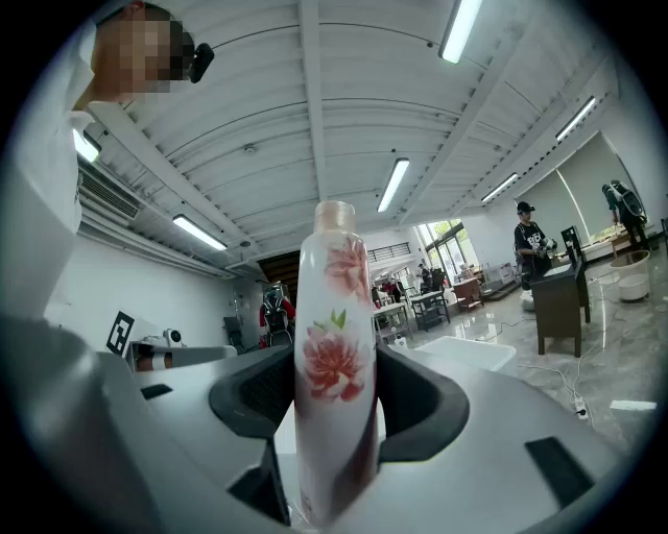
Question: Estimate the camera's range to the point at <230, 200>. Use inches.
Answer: I'd estimate 80.4 in.

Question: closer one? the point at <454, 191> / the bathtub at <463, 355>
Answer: It's the bathtub at <463, 355>.

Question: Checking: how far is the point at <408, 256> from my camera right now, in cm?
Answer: Around 557.2 cm.

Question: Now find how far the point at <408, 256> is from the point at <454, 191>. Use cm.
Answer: I get 286.3 cm.

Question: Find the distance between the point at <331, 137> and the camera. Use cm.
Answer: I'd estimate 154.0 cm.

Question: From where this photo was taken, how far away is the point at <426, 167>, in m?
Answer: Roughly 2.247 m from the viewpoint.

